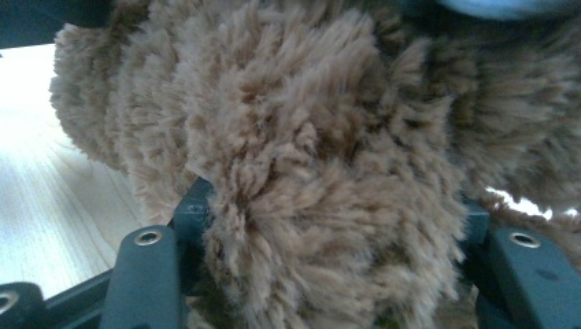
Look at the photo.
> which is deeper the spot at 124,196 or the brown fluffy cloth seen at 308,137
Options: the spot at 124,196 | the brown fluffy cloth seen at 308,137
the spot at 124,196
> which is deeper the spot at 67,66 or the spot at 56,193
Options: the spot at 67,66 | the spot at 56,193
the spot at 56,193
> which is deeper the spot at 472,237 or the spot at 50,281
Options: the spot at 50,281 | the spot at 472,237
the spot at 50,281
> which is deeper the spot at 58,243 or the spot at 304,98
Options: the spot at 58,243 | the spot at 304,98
the spot at 58,243
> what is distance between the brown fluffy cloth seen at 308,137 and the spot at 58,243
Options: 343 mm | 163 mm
163 mm
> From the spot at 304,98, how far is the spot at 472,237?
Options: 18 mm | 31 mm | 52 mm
52 mm
